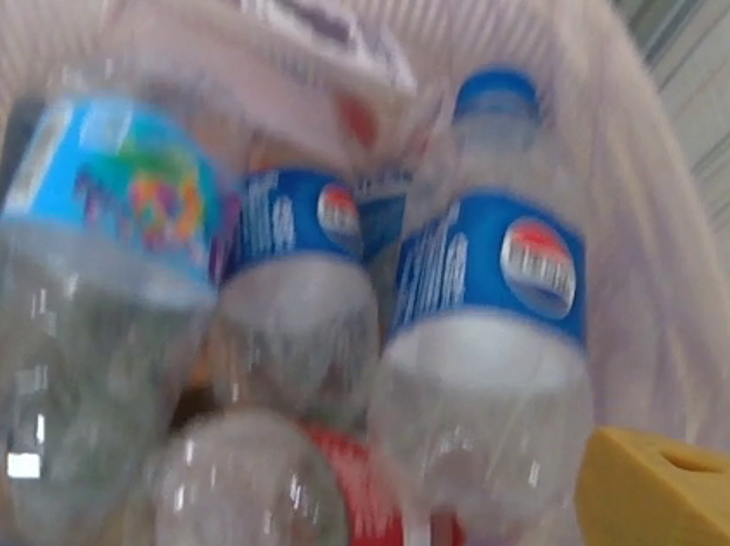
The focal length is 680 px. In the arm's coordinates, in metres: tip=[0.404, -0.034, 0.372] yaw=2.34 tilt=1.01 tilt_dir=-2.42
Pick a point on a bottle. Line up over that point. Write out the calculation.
Bottle: at (481, 394)
Going straight down, the gripper lands at: (261, 532)
Offset right in the picture: about 0.057 m
Offset up in the picture: about 0.033 m
Picture right, in the arm's axes = (cos(yaw), sin(yaw)) = (cos(2.34), sin(2.34)) = (-0.696, 0.718)
Picture up, in the arm's axes = (-sin(yaw), cos(yaw)) = (-0.718, -0.696)
Move = offset right * picture right + offset up * picture up = 0.057 * (-0.696, 0.718) + 0.033 * (-0.718, -0.696) = (-0.063, 0.018) m
Goal = tip + move = (0.404, -0.034) + (-0.063, 0.018) = (0.341, -0.016) m
Distance to move = sqrt((-0.063)^2 + 0.018^2) = 0.066 m
Already lined up (within 0.02 m)? 0.066 >= 0.02, so no
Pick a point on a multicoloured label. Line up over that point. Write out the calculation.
Multicoloured label: at (113, 166)
Going straight down, the gripper lands at: (261, 532)
Offset right in the picture: about -0.044 m
Offset up in the picture: about 0.088 m
Picture right, in the arm's axes = (cos(yaw), sin(yaw)) = (cos(2.34), sin(2.34)) = (-0.696, 0.718)
Picture up, in the arm's axes = (-sin(yaw), cos(yaw)) = (-0.718, -0.696)
Move = offset right * picture right + offset up * picture up = -0.044 * (-0.696, 0.718) + 0.088 * (-0.718, -0.696) = (-0.033, -0.093) m
Goal = tip + move = (0.404, -0.034) + (-0.033, -0.093) = (0.371, -0.127) m
Distance to move = sqrt((-0.033)^2 + (-0.093)^2) = 0.099 m
Already lined up (within 0.02 m)? 0.099 >= 0.02, so no
